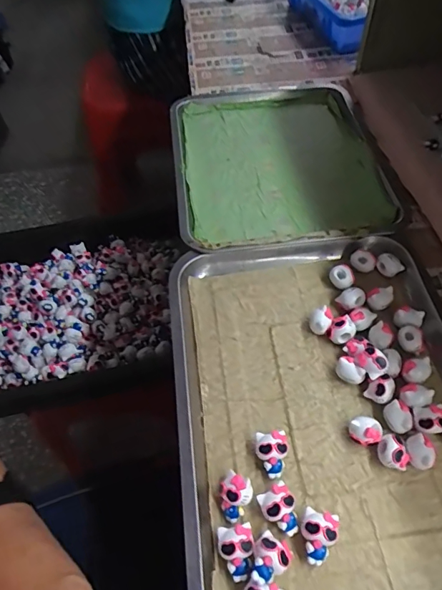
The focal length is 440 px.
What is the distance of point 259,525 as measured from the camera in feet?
1.09

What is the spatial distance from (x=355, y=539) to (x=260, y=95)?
23.64 inches

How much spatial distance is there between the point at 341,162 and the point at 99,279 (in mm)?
395

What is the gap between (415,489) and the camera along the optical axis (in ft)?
1.12

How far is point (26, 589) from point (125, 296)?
44.6 centimetres

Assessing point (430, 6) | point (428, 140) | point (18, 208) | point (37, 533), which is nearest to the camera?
point (37, 533)

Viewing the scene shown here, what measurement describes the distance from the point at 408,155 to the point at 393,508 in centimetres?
43.2

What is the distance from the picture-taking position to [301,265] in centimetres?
46.6

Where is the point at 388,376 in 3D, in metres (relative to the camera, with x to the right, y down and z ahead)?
(0.145, 0.070, 0.377)

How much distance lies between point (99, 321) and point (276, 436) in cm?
39.0

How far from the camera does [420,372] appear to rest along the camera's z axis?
38.1 cm

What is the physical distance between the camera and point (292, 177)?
55.8 centimetres

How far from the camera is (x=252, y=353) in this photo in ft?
1.36

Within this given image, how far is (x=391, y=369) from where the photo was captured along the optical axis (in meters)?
0.39

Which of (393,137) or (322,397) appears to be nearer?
(322,397)

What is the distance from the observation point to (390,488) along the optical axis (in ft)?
1.13

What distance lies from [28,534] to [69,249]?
21.59 inches

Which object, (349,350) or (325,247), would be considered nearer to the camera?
(349,350)

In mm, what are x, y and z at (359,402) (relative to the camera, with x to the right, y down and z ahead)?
(121, 94, 382)

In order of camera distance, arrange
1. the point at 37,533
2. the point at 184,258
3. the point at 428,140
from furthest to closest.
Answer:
the point at 428,140 → the point at 184,258 → the point at 37,533

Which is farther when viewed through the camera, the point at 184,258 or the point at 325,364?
the point at 184,258

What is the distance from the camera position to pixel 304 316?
0.44m

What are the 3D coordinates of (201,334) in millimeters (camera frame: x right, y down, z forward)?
(-19, 39, 430)
